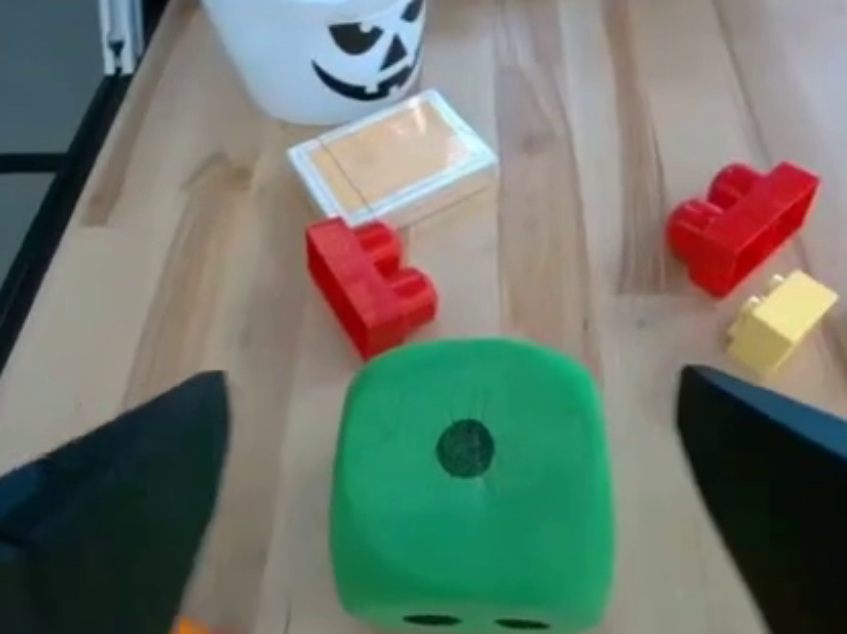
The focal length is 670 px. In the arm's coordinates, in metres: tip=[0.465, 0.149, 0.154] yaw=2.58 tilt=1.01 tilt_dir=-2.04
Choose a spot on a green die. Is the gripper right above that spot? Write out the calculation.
Green die: at (471, 483)
Spot straight below the gripper: (489, 551)
Gap right in the picture ≈ -0.003 m
Gap up in the picture ≈ 0.018 m
Picture right, in the arm's axes = (cos(yaw), sin(yaw)) = (cos(2.58), sin(2.58)) = (-0.846, 0.533)
Picture up, in the arm's axes = (-sin(yaw), cos(yaw)) = (-0.533, -0.846)
Move = gap right · picture right + gap up · picture up = -0.003 · (-0.846, 0.533) + 0.018 · (-0.533, -0.846) = (-0.007, -0.017) m
Goal = tip + move = (0.465, 0.149) + (-0.007, -0.017) = (0.458, 0.132) m
Distance to move = √((-0.007)² + (-0.017)²) = 0.018 m
Lined up (within 0.02 m)? 0.018 < 0.02, so yes
